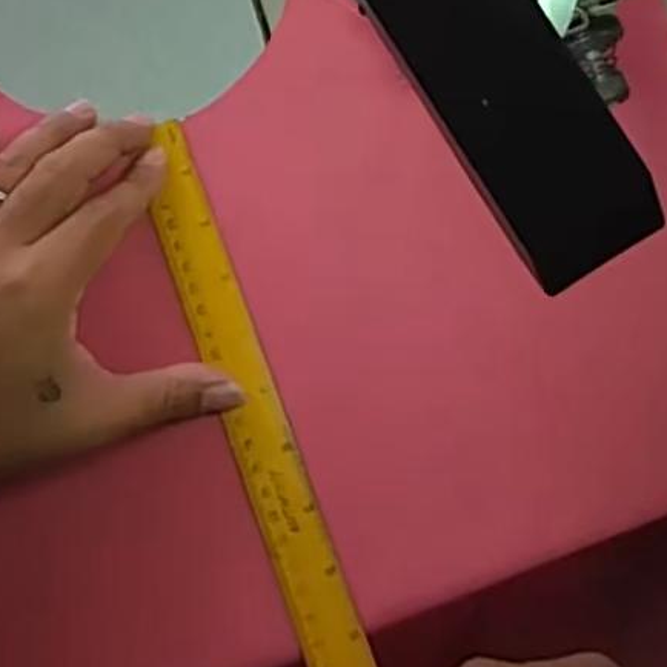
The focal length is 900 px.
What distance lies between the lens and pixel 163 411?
1.242 feet

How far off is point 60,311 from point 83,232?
0.104 feet

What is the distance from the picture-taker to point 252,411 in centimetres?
39.2

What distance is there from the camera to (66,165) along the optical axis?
37.2 cm

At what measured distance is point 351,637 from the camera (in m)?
0.381

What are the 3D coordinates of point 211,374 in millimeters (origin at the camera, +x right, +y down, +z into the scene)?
(-48, 14, 383)

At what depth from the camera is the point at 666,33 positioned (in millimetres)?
385

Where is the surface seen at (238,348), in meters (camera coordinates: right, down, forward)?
(-0.038, 0.003, 0.395)

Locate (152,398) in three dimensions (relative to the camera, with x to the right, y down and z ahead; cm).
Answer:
(-6.9, 2.3, 37.7)

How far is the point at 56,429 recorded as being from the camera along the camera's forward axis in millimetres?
362

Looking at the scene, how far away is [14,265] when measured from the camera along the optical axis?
350 mm

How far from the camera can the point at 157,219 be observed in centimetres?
40.2

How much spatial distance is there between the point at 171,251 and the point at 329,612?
0.161 m

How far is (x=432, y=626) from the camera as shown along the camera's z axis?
20.72 inches
